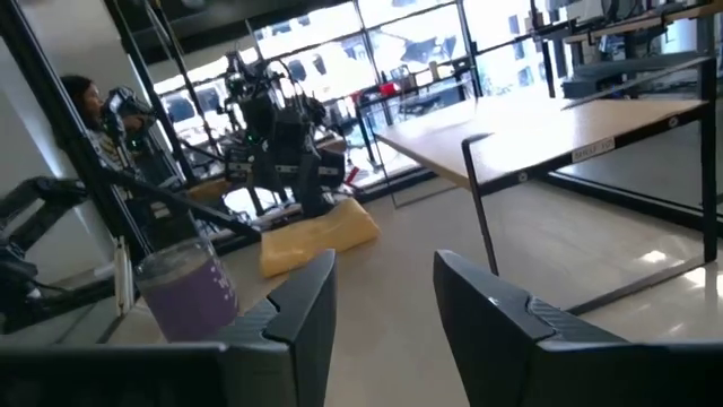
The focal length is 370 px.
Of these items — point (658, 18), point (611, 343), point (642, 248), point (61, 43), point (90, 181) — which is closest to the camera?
point (611, 343)

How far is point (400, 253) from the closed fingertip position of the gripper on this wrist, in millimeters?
424

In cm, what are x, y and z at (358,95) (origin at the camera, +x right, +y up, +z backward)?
(-2.8, 131.6, -450.0)

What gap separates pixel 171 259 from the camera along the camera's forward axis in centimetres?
47.1

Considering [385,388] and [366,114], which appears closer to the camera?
[385,388]

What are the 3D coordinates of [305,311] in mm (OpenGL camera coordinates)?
(-10, -19, -66)

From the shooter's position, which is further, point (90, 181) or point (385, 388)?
point (90, 181)

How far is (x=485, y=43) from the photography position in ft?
14.178

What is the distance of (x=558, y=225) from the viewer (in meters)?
0.469

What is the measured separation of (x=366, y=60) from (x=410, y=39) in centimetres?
57.8

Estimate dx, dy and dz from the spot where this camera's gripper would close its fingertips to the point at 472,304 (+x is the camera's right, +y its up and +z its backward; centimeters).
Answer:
(1.4, -0.4, 2.8)

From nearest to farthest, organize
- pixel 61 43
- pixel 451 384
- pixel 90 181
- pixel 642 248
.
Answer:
pixel 451 384, pixel 642 248, pixel 90 181, pixel 61 43

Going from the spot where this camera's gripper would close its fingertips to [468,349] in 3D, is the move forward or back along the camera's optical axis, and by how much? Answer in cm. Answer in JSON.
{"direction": "back", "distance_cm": 2.5}

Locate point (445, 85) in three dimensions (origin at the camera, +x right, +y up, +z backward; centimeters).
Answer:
(105.8, 147.4, -459.5)

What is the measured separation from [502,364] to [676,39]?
13.488 feet

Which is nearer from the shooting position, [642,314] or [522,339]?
[522,339]

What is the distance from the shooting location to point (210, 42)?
14.063ft

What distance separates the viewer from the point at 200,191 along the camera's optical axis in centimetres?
173.8

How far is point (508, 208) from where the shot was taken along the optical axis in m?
0.555

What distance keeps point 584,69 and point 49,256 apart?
5779mm

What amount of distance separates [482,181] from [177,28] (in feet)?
16.176

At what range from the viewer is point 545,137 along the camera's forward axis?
1.044ft

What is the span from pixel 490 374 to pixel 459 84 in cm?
484.4

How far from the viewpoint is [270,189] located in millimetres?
586

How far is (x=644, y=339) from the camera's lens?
28.1 cm

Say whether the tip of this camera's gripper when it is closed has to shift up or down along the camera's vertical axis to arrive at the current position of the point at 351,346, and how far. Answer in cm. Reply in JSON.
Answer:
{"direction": "down", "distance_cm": 12.8}

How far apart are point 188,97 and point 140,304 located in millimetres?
3865
